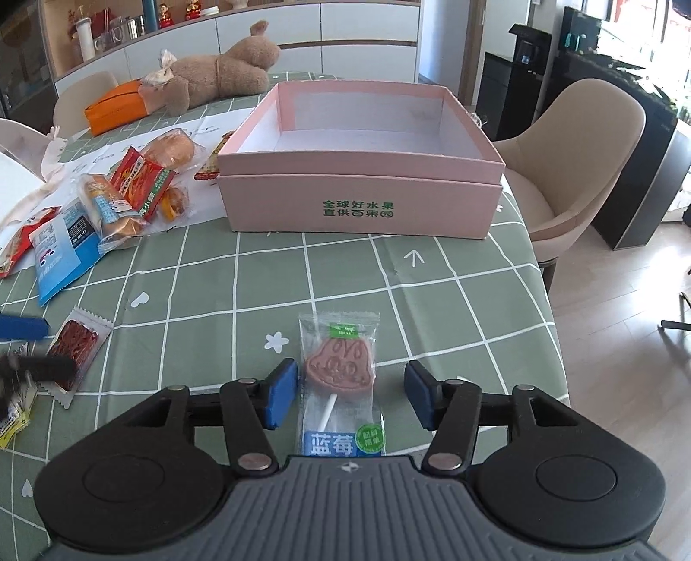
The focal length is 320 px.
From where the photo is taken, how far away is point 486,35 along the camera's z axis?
1.944 m

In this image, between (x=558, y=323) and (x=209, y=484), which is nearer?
(x=209, y=484)

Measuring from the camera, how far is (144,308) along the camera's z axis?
0.191 metres

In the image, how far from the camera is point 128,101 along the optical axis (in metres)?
0.421

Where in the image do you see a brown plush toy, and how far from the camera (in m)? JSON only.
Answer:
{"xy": [216, 78], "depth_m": 0.433}

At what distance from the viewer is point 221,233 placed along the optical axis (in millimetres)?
238

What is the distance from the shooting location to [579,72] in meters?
1.245

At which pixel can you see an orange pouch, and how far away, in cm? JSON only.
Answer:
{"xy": [117, 108], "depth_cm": 42.0}

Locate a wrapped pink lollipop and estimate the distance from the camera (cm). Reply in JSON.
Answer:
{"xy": [339, 367], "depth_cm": 14.0}

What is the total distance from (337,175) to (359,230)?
4.9cm

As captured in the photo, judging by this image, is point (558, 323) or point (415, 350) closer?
point (415, 350)

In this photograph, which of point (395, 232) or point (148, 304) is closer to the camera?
point (148, 304)

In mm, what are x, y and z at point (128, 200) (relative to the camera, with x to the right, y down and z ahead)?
(-220, -90, 256)

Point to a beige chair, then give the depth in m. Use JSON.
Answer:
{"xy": [583, 160], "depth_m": 0.640}

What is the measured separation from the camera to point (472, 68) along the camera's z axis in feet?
7.415

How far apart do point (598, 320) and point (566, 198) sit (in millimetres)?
696

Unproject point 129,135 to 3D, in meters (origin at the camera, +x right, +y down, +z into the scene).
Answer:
(-0.380, -0.269, 0.413)

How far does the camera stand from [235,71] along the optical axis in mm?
432

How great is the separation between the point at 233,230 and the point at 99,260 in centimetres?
13.4

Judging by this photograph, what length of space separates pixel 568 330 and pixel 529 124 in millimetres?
1498

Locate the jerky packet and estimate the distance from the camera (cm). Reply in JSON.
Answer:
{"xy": [78, 345], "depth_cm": 16.4}

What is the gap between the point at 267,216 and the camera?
225 millimetres
